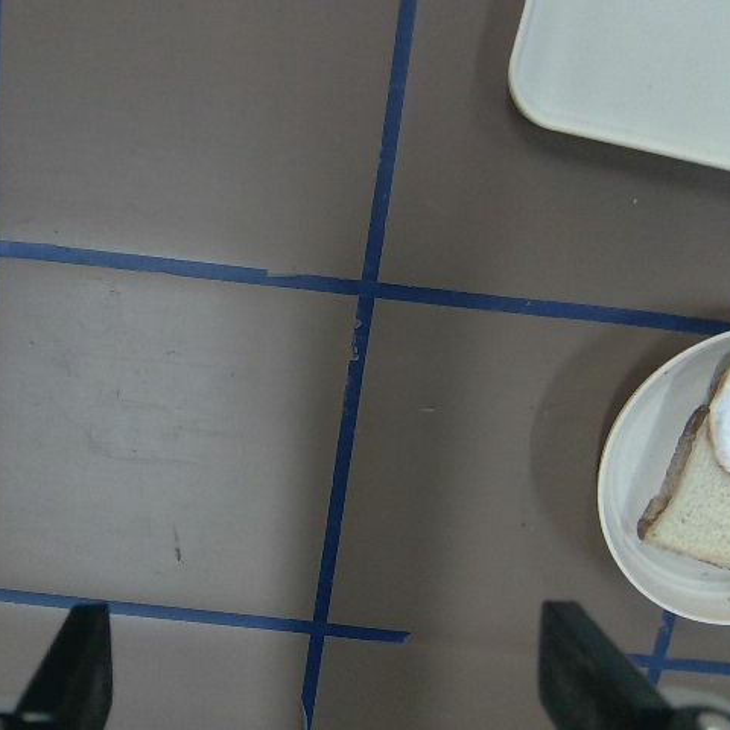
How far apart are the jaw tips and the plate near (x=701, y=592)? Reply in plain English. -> The distance from the fingertips to the plate near (x=701, y=592) is 0.429 m.
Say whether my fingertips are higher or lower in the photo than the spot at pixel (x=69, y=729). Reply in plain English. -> The fingertips are higher in the photo.
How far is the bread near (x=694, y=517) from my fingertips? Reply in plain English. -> The bread near (x=694, y=517) sits 0.397 m from the gripper's fingertips.
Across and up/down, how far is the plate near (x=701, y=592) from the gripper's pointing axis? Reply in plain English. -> In the gripper's own frame, pointing the fingers straight at the plate near (x=701, y=592) calls for a shift of 0.279 m right and 0.128 m down.
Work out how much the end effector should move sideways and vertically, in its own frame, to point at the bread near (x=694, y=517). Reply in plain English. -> The in-plane displacement from the gripper axis to the bread near (x=694, y=517) amounts to 0.262 m right and 0.072 m down.
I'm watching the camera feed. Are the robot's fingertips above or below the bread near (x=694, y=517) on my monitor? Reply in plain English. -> In the photo, the robot's fingertips are below the bread near (x=694, y=517).
